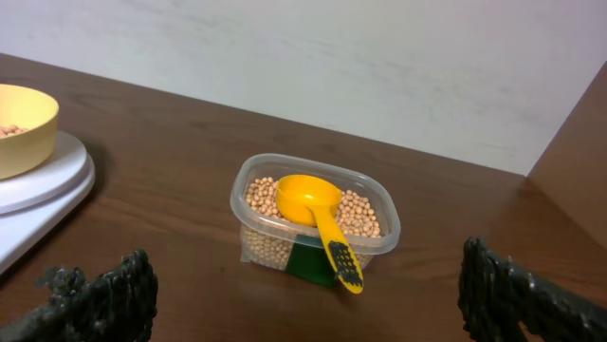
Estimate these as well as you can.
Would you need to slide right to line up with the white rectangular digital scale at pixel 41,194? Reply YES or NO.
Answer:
NO.
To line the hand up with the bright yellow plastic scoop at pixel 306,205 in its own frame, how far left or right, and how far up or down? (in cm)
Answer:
Right: 0.5 cm, down: 7.4 cm.
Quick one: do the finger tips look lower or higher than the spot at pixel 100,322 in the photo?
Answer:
Higher.
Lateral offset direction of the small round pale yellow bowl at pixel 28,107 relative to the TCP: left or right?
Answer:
Left.
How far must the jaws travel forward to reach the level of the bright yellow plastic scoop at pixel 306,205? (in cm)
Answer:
Approximately 16.8 cm.
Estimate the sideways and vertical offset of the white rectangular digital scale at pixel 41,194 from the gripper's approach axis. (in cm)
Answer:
Left: 22.4 cm, down: 5.7 cm.
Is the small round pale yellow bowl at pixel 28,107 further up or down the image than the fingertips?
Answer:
Up.
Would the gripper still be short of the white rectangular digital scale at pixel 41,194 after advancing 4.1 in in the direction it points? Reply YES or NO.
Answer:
YES.
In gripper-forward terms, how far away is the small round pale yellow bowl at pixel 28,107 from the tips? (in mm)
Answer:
Approximately 227 mm.
